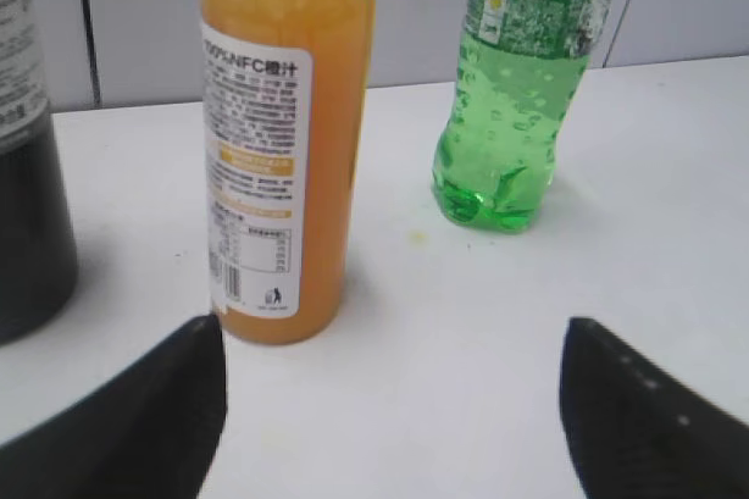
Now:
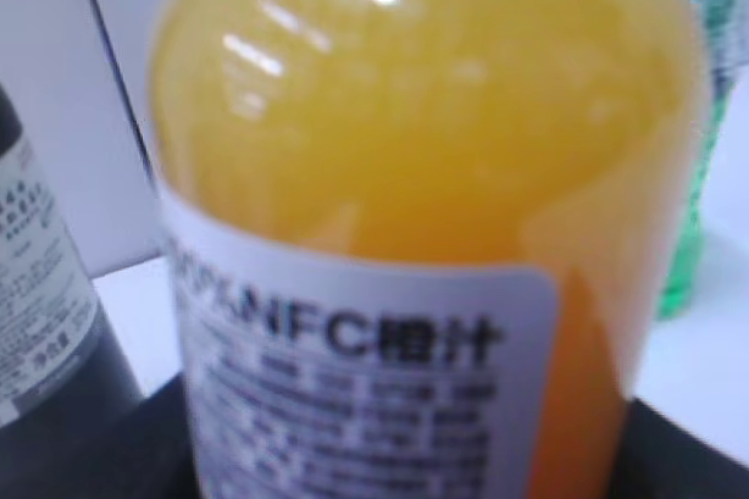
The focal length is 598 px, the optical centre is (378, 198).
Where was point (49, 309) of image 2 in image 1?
[15, 80]
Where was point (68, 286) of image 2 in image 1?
[32, 69]
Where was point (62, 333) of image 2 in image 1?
[21, 106]
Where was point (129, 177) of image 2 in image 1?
[71, 27]
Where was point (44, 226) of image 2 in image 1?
[24, 9]
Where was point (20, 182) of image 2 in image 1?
out of view
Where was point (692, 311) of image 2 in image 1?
[530, 232]
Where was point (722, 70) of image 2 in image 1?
[586, 33]
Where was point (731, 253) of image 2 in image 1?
[573, 199]
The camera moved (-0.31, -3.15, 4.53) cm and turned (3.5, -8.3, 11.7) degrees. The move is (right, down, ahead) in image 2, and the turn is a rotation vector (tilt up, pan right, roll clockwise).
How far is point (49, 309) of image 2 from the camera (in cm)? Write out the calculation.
Match in image 1: (15, 80)
Lens distortion: small
Corrected for the turn = (15, 80) rotated by (-3.5, 8.3, -11.7) degrees = (115, 186)
Disparity in y = 186 − 309 = -123 px
Pixels from centre = 186 − 198 = -12 px
Depth = (focal length × move down − pixels from centre × move ahead) ÷ disparity = (598 × (-3.15) − (-12) × 4.53) ÷ (-123) = (-1883.7 − (-54.36)) ÷ (-123) = -1829.34 ÷ (-123) = 14.9 cm
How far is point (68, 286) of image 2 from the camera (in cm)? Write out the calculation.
Match in image 1: (32, 69)
Lens distortion: small
Corrected for the turn = (32, 69) rotated by (-3.5, 8.3, -11.7) degrees = (128, 173)
Disparity in y = 173 − 286 = -113 px
Pixels from centre = 173 − 198 = -25 px
Depth = (focal length × move down − pixels from centre × move ahead) ÷ disparity = (598 × (-3.15) − (-25) × 4.53) ÷ (-113) = (-1883.7 − (-113.25)) ÷ (-113) = -1770.45 ÷ (-113) = 15.7 cm
